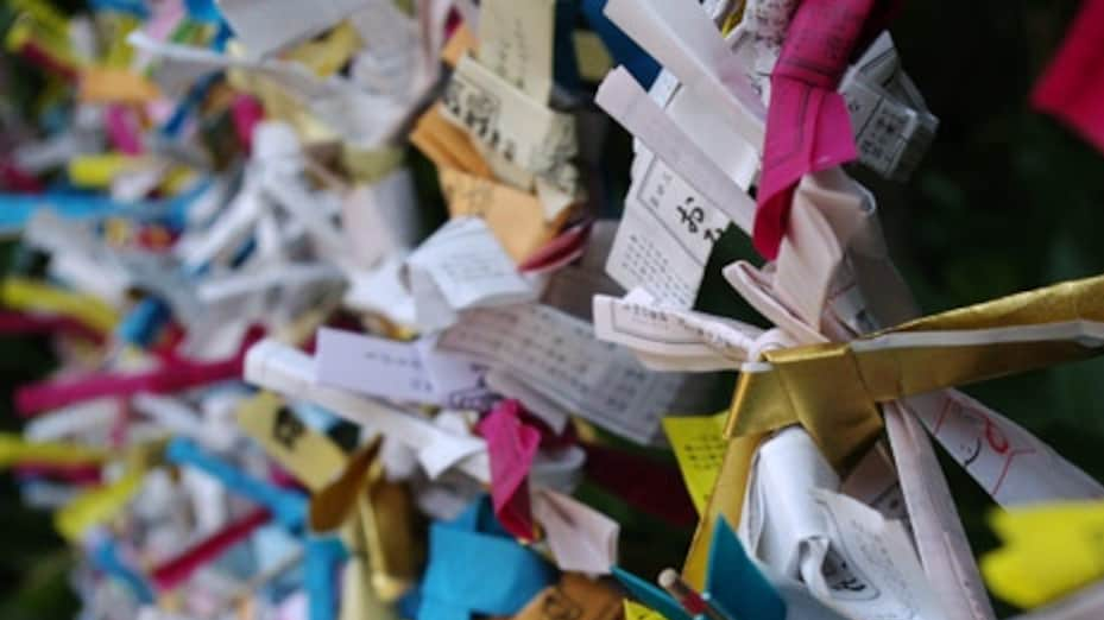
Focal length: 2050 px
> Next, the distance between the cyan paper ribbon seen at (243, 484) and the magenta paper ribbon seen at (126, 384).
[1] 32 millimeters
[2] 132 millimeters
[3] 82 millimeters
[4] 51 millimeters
4
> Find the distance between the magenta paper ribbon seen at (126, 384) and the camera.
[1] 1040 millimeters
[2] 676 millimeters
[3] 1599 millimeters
2
